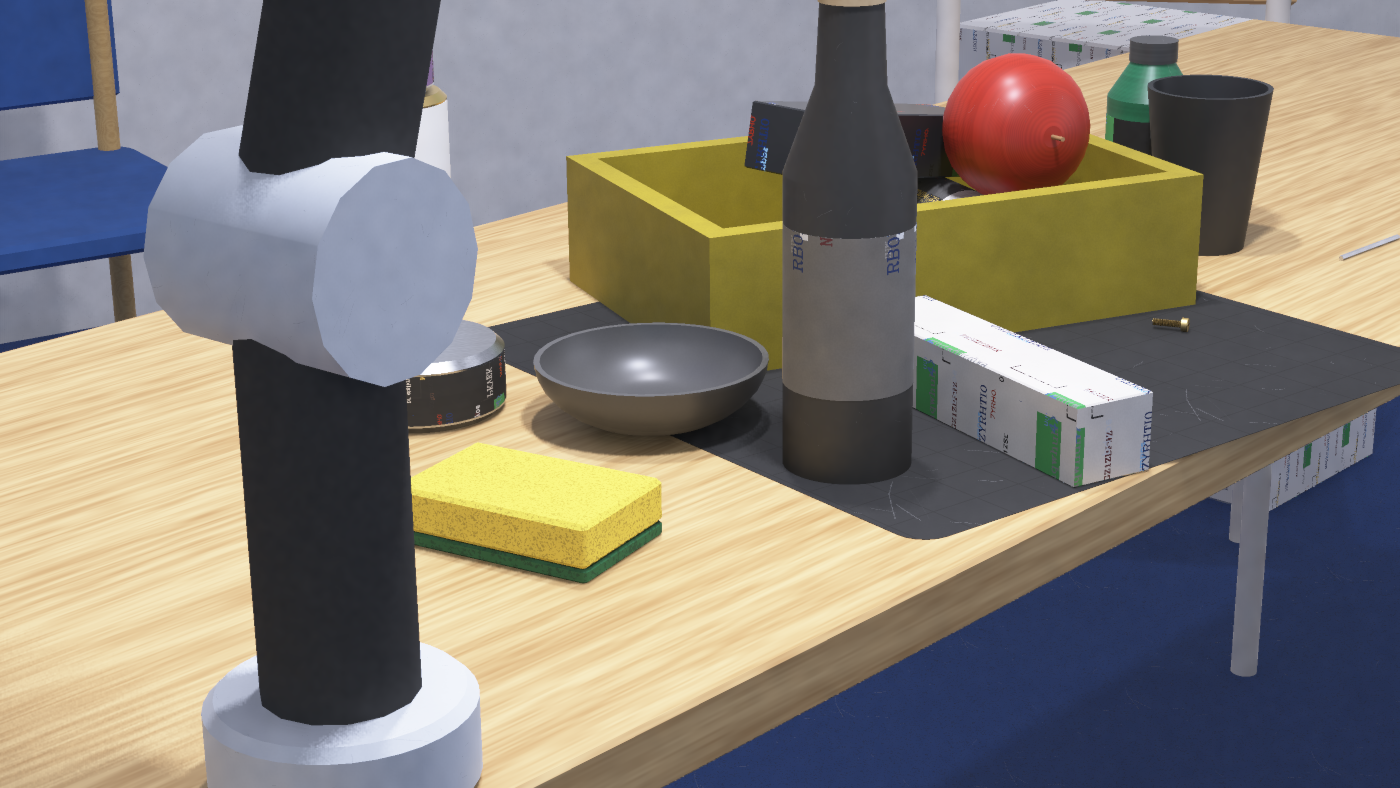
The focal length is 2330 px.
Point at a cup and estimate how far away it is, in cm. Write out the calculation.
Position in the image: (1213, 146)
Opposite edges: (1210, 75), (1210, 255)
Apparent span = 255 - 75 = 180 px
Actual span ≈ 11.6 cm
Depth = focal length × actual span / apparent span = 2330 × 11.6 / 180 = 150.2 cm
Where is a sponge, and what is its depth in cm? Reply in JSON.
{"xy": [534, 511], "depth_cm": 95.8}
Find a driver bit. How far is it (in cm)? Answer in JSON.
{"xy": [1369, 247], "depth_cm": 141.1}
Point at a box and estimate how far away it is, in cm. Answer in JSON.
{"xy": [1028, 398], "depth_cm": 106.3}
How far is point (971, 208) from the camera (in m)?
1.229
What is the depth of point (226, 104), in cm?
380.5
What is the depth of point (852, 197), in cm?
100.9
